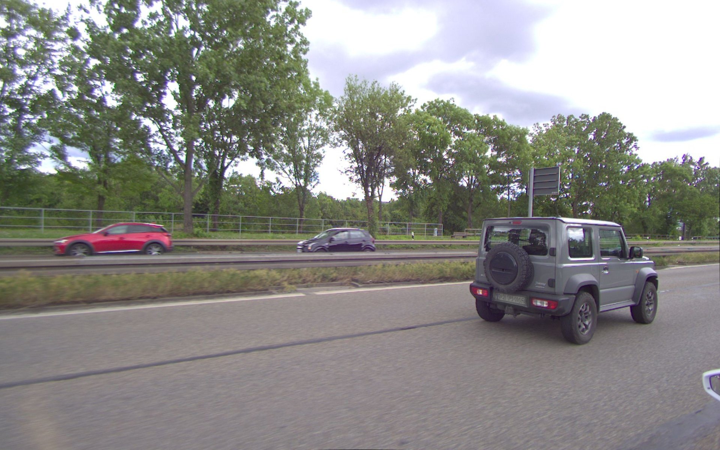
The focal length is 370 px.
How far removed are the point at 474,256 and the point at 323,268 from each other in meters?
5.88

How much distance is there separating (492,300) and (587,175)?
186 ft

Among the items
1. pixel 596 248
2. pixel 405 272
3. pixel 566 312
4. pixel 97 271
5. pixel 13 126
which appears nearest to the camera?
pixel 566 312

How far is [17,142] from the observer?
69.7ft

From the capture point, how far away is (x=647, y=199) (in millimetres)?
69227

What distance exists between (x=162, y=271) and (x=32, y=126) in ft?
75.6

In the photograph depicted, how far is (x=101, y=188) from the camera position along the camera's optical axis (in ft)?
79.4

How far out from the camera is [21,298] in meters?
6.28

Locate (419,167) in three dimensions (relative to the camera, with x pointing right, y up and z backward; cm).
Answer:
(559, 564, -3606)

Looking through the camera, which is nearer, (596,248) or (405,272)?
(596,248)

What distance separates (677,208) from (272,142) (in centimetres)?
8029

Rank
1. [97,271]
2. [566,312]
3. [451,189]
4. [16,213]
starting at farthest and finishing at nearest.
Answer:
[451,189] → [16,213] → [97,271] → [566,312]

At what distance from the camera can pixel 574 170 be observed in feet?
151

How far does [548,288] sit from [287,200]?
32.1 meters

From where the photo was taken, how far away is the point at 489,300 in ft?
14.6

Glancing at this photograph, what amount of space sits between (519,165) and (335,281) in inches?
1509

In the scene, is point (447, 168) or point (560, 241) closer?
point (560, 241)

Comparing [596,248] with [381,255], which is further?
[381,255]

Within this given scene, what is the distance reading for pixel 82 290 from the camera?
6.74 m

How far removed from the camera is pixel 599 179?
51.5 meters

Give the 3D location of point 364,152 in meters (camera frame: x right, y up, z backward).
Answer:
(0.10, 5.52, -28.05)

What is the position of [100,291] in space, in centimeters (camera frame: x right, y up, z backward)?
(-492, -115, -692)

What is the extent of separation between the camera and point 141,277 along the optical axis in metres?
7.19
